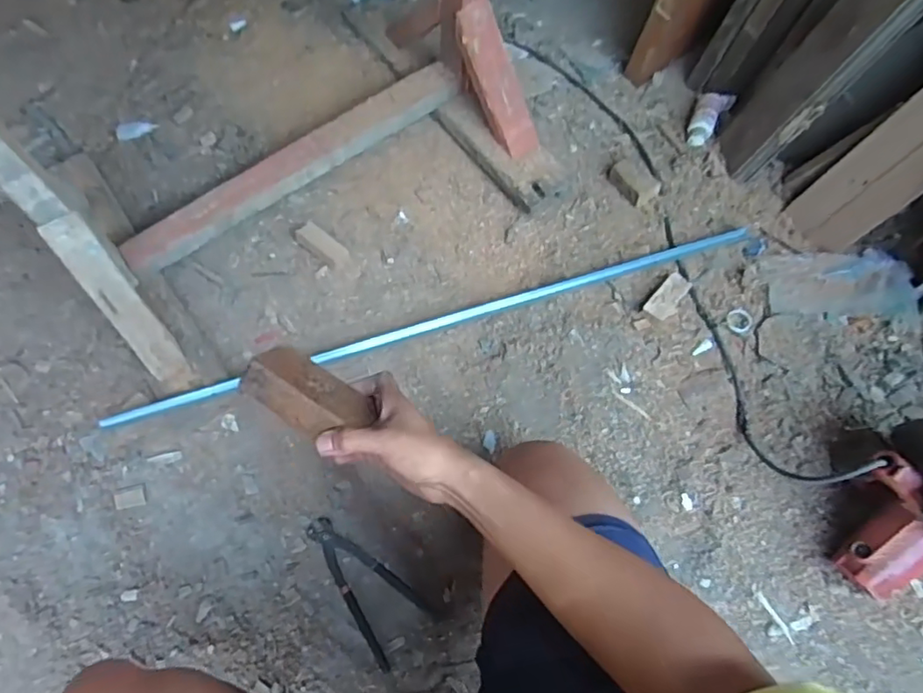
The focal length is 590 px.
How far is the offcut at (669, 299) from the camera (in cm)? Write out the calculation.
Opposite edges: (686, 278), (651, 318)
Physical size ~ 8.6 cm
Apparent size = sqrt((686 - 651)**2 + (318 - 278)**2) = 53 px
Distance from the camera = focal length * physical size / apparent size = 590 * 8.6 / 53 = 95.7 cm
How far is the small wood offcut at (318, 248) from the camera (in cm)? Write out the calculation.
Opposite edges: (298, 227), (348, 264)
Physical size ~ 10.6 cm
Apparent size = sqrt((348 - 298)**2 + (264 - 227)**2) = 62 px
Distance from the camera = focal length * physical size / apparent size = 590 * 10.6 / 62 = 100.9 cm
